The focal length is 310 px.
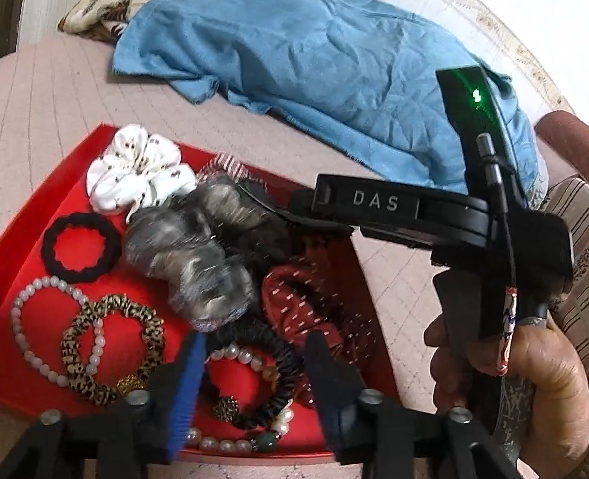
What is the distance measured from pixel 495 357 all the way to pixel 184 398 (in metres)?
0.13

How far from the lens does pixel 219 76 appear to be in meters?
0.46

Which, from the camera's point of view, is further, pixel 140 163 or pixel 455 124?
pixel 140 163

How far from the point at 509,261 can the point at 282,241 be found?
0.421 ft

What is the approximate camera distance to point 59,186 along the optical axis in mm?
160

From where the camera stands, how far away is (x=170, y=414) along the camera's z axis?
0.06m

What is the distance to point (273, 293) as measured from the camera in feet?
0.50

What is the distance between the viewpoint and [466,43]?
0.68 metres

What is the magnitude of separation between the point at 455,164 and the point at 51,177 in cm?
68.0

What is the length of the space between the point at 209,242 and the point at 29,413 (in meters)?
0.12

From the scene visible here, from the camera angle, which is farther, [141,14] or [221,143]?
[141,14]

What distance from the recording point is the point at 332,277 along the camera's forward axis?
9.83 inches

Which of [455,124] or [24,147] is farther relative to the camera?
[24,147]

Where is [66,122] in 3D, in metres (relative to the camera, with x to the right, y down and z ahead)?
(-0.245, -0.137, 0.248)

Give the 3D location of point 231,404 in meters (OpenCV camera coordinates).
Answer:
(-0.029, 0.080, 0.129)

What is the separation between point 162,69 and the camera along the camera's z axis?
0.42 m

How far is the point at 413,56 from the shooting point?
50.4 cm

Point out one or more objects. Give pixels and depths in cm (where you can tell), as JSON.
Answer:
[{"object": "pearl bracelet", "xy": [32, 330]}, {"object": "leopard-print hair band", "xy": [111, 348]}, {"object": "patterned fabric", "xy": [100, 11]}, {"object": "grey fluffy scrunchie", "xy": [188, 264], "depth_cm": 13.8}, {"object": "black hair tie", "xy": [81, 245]}, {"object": "blue cloth", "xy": [308, 56], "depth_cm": 46.8}]
